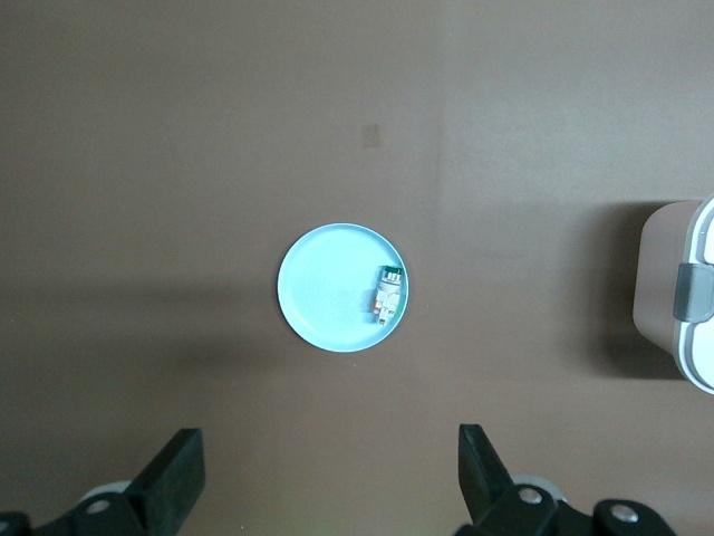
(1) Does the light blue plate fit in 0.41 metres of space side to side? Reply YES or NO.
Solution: YES
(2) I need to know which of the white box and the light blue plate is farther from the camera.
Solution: the light blue plate
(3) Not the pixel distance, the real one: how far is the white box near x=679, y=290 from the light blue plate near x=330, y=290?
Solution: 0.425 metres
